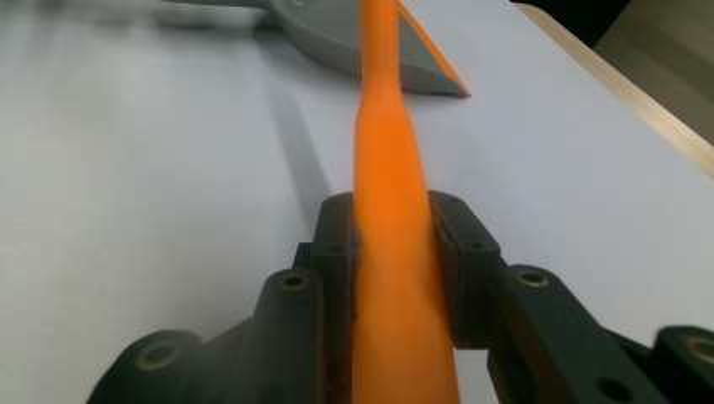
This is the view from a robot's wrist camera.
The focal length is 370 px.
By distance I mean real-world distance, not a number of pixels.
how far away is the point at column 122, row 300 from the point at column 403, row 223
~11.6 centimetres
How far into the scene is the point at column 403, row 223, counting from the camera?
~8.9 centimetres
Is it the case that the point at column 573, row 197 lies farther from the camera than the point at column 295, row 39? (yes/no)
no
How far away does the point at column 258, row 206 sit from the point where this was shot?
~17.8 centimetres
Let me check the distance from the point at column 42, row 204 to the point at column 573, row 197.
~28.1 centimetres
Estimate the true distance between the point at column 258, row 206 and the point at column 640, row 243.
~21.8 centimetres
Depth-wise, the point at column 122, row 300 or the point at column 640, row 243: which comes first?
the point at column 122, row 300
